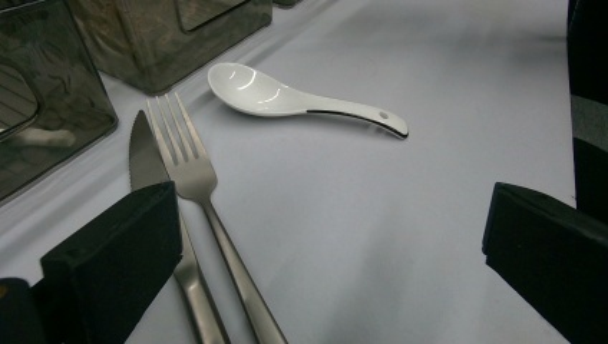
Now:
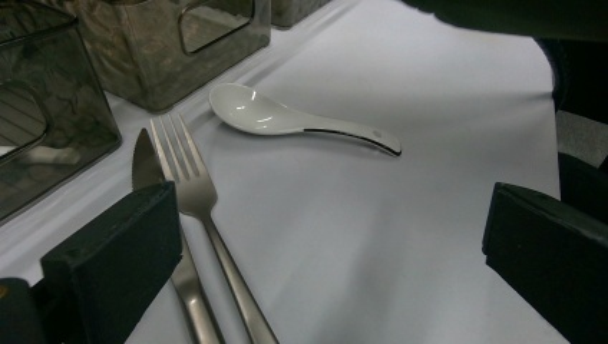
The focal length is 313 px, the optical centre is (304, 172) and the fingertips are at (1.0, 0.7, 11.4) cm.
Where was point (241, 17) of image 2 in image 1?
out of view
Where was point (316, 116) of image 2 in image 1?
[319, 97]
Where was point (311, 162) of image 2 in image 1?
[315, 146]
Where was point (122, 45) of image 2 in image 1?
[116, 22]
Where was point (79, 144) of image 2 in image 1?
[74, 125]
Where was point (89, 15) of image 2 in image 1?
out of view
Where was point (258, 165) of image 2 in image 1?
[260, 148]
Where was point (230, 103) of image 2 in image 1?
[230, 84]
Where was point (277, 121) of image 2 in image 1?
[279, 102]
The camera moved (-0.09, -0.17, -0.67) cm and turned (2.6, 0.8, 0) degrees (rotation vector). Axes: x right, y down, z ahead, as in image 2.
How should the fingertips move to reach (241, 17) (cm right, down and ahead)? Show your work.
In image 1: out of view, so can't triangulate
Estimated depth ≈ 26.3 cm
Right of the camera = (x − centre x) × depth ÷ focal length = (241 − 304) × 26.3 ÷ 313 = -5.3 cm
Down from the camera = (y − centre y) × depth ÷ focal length = (17 − 172) × 26.3 ÷ 313 = -13.0 cm
From the fingertips = (right, down, depth) − fingertips = (-5.3, -13.0, 26.3) − (1.0, 0.7, 11.4) = (-6.3, -13.7, 14.9) cm
Between the fingers? no
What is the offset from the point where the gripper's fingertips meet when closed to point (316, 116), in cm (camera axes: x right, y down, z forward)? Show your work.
In image 1: (319, 97)
Lens distortion: small
Without the rotation = (319, 97) rotated by (-2.6, -0.8, 0) degrees = (314, 112)
Shift in y = 112 − 116 = -4 px, too small to triangulate
Estimated depth ≈ 22.3 cm
Right of the camera = (x − centre x) × depth ÷ focal length = (316 − 304) × 22.3 ÷ 313 = 0.9 cm
Down from the camera = (y − centre y) × depth ÷ focal length = (116 − 172) × 22.3 ÷ 313 = -4.0 cm
From the fingertips = (right, down, depth) − fingertips = (0.9, -4.0, 22.3) − (1.0, 0.7, 11.4) = (-0.1, -4.7, 10.9) cm
Between the fingers? no
